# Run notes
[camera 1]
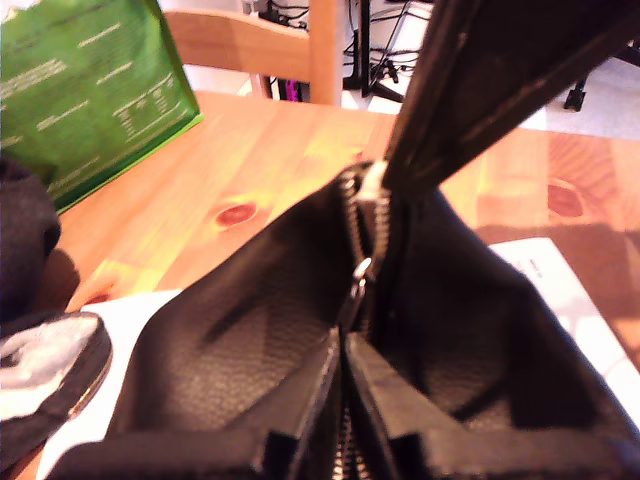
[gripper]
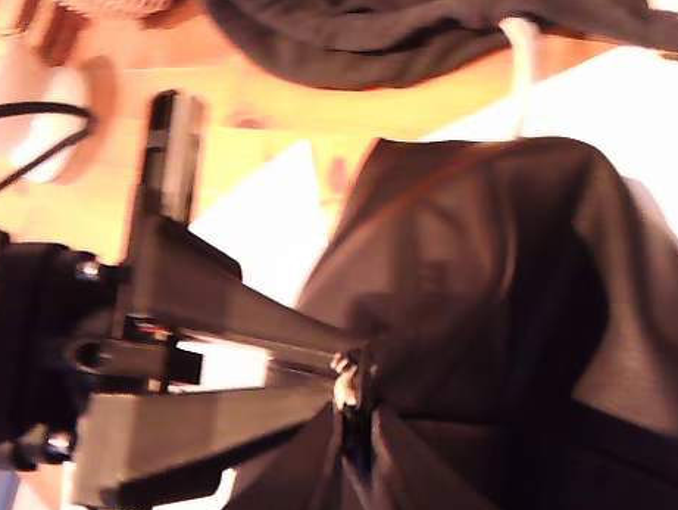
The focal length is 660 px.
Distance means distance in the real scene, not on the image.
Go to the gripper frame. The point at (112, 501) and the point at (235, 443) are 3.2 centimetres apart.
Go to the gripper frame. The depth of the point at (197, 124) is 22.2 centimetres.
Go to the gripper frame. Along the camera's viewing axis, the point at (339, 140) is 40.0 centimetres out.
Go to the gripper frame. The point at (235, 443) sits 16.9 centimetres from the camera.
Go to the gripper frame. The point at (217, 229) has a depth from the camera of 46.3 centimetres.
